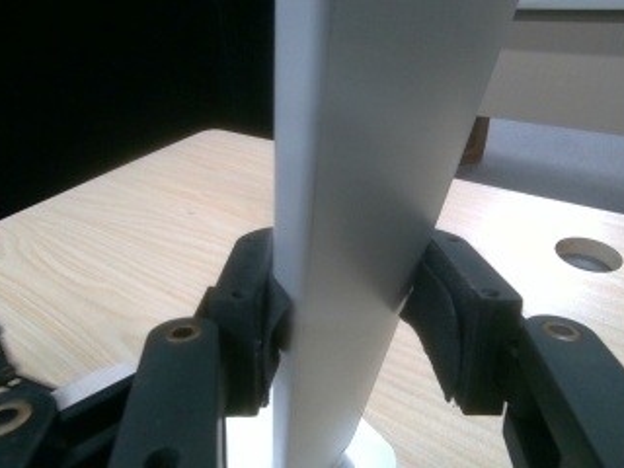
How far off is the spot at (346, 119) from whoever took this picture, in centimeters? About 5.5 cm.
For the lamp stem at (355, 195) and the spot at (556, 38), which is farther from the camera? The spot at (556, 38).
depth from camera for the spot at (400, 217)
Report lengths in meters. About 0.078 m.
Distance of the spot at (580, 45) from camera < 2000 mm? Yep.
